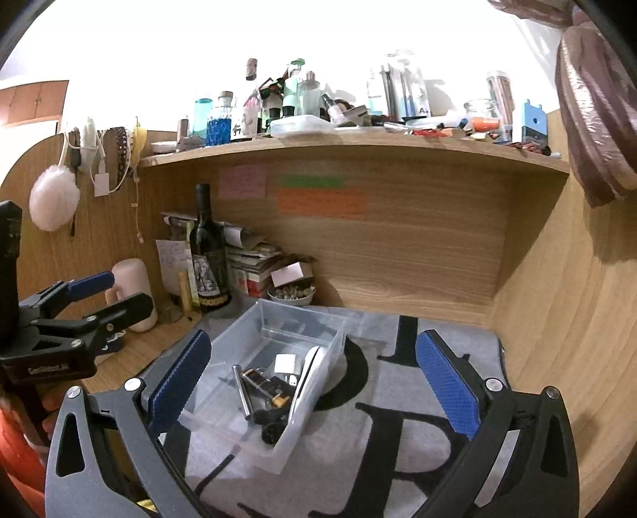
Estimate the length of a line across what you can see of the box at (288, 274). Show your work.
Real span ≈ 9.0 cm
Endpoints: (272, 279), (311, 268)
Span in pixels = √((311 − 272)² + (279 − 268)²) = 41 px
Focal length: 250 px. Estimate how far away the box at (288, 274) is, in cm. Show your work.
Distance = focal length × real span ÷ span in pixels = 250 × 9.0 ÷ 41 = 54.9 cm
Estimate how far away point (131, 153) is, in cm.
36.4
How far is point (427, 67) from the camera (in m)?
0.356
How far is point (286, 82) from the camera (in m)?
0.389
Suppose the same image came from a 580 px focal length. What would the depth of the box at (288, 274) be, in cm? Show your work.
Distance = focal length × real span ÷ span in pixels = 580 × 9.0 ÷ 41 = 127.3 cm
